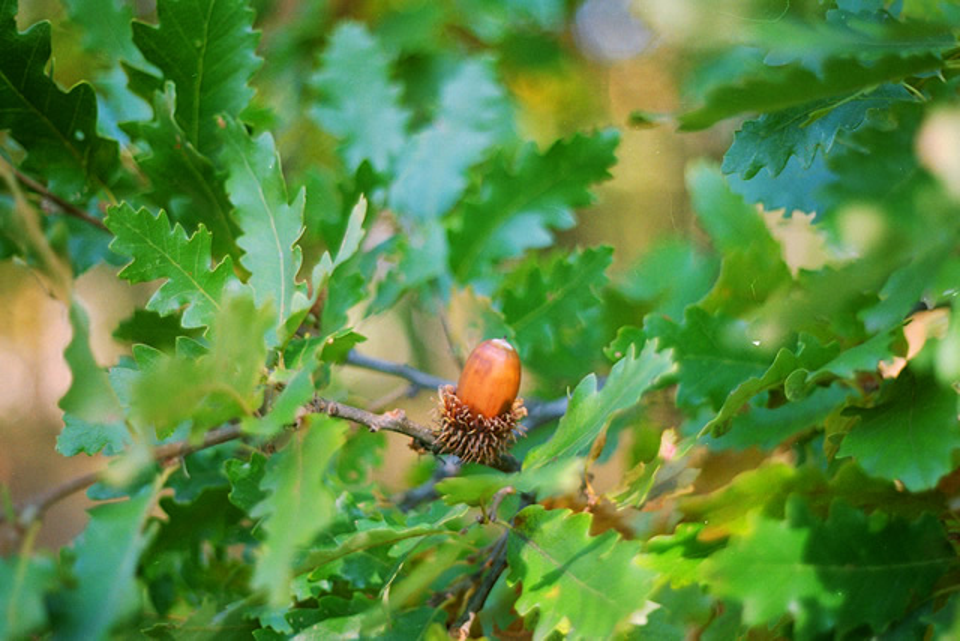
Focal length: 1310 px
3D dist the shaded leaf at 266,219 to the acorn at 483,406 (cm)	8.2
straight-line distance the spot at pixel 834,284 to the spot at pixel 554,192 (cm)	20.8
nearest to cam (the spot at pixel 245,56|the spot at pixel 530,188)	spot at pixel 245,56
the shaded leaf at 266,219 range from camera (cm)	37.6
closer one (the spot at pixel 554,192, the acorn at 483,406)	acorn at 483,406
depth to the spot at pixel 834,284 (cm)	28.4
